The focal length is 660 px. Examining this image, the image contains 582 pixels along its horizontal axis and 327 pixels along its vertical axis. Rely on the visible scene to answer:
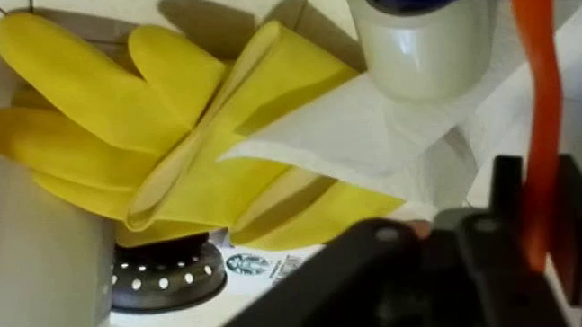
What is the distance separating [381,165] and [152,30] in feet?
0.353

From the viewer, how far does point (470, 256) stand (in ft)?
0.362

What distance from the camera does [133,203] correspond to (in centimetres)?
32.4

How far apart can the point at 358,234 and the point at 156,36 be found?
0.177m

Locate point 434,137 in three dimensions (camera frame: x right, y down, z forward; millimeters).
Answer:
(61, -11, 277)

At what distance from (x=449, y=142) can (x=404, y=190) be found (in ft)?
0.188

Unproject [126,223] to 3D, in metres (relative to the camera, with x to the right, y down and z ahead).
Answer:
(-0.075, 0.028, 0.329)

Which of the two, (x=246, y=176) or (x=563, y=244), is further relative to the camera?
(x=246, y=176)

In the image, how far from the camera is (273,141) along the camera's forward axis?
0.947ft

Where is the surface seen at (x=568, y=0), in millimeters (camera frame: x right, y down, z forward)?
(128, -76, 286)

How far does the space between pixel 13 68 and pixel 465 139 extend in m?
0.238

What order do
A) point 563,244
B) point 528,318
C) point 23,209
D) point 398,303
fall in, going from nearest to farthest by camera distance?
point 528,318 < point 398,303 < point 563,244 < point 23,209

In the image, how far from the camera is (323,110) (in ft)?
0.958

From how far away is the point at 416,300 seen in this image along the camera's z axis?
4.59 inches

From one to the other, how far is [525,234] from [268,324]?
2.17 inches

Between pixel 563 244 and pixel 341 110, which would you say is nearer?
pixel 563 244

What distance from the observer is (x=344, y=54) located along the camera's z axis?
325mm

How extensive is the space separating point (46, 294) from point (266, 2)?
6.30 inches

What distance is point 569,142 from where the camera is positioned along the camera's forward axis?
424mm

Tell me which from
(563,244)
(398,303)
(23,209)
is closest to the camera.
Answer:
(398,303)

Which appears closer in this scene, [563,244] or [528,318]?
[528,318]

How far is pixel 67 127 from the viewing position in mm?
304

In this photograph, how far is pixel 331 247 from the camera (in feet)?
0.393
